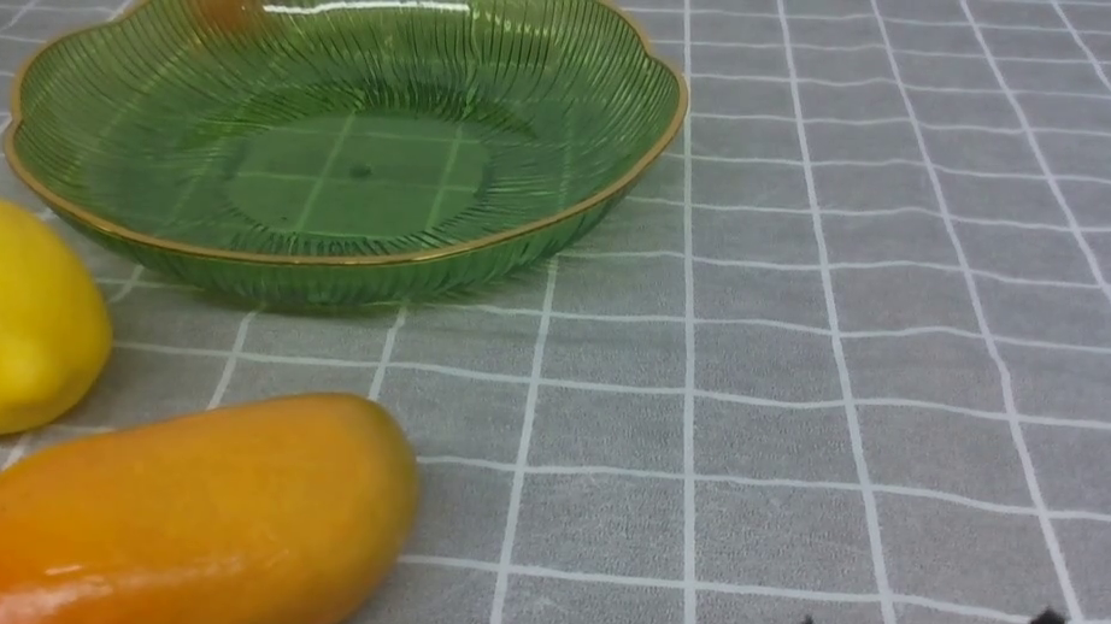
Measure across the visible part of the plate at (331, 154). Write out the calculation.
True size ~ 21.7 cm
Opposite edges: (6, 155), (659, 155)
Apparent size = 659 - 6 = 653 px
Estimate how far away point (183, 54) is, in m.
0.460
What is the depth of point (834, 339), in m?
0.359
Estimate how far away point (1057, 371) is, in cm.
34.8
